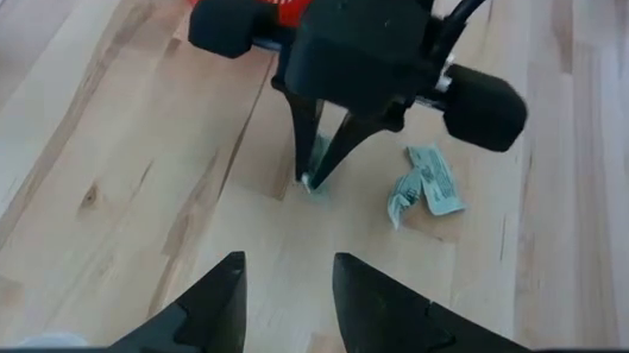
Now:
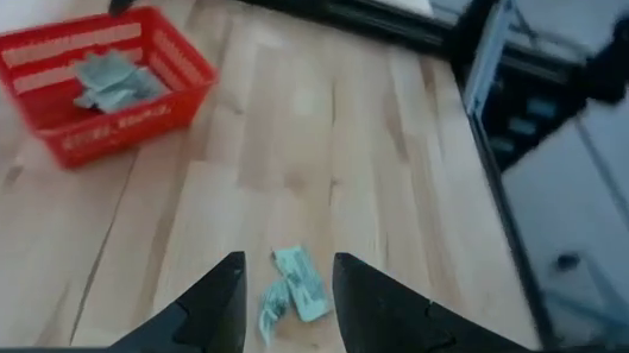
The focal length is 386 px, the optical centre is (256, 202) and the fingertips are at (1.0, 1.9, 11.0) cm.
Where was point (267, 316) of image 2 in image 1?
[398, 202]
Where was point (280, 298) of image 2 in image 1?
[411, 189]
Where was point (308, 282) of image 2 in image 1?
[441, 179]
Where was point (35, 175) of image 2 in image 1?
[189, 48]
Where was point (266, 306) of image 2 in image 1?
[398, 194]
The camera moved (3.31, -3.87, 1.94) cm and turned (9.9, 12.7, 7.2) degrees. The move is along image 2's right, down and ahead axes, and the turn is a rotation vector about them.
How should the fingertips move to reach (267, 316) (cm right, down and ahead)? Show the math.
In image 1: (398, 202)
Lens distortion: small
Corrected for the turn = (398, 202) rotated by (-9.9, -12.7, -7.2) degrees = (311, 256)
Disparity in y = 256 - 316 = -60 px
Pixels from centre = 256 - 202 = 54 px
Depth = (focal length * move down - pixels from centre * move ahead) / disparity = (386 * (-3.87) - 54 * 1.94) / (-60) = (-1493.82 - 104.76) / (-60) = -1598.58 / (-60) = 26.6 cm
Right of the camera = (x - centre x) * depth / focal length = (267 - 256) * 26.6 / 386 = 0.8 cm
Down from the camera = (y - centre y) * depth / focal length = (316 - 202) * 26.6 / 386 = 7.9 cm
Offset = (right, down, depth) - fingertips = (0.8, 7.9, 26.6) - (1.0, 1.9, 11.0) = (-0.2, 6.0, 15.6) cm
If I closed now, would that point be between the fingertips? no
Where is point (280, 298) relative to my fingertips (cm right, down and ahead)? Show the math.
In image 1: (411, 189)
Lens distortion: small
Corrected for the turn = (411, 189) rotated by (-9.9, -12.7, -7.2) degrees = (320, 242)
Disparity in y = 242 - 298 = -56 px
Pixels from centre = 242 - 202 = 40 px
Depth = (focal length * move down - pixels from centre * move ahead) / disparity = (386 * (-3.87) - 40 * 1.94) / (-56) = (-1493.82 - 77.6) / (-56) = -1571.42 / (-56) = 28.1 cm
Right of the camera = (x - centre x) * depth / focal length = (280 - 256) * 28.1 / 386 = 1.7 cm
Down from the camera = (y - centre y) * depth / focal length = (298 - 202) * 28.1 / 386 = 7.0 cm
Offset = (right, down, depth) - fingertips = (1.7, 7.0, 28.1) - (1.0, 1.9, 11.0) = (0.7, 5.1, 17.1) cm
If I closed now, would that point be between the fingertips? no
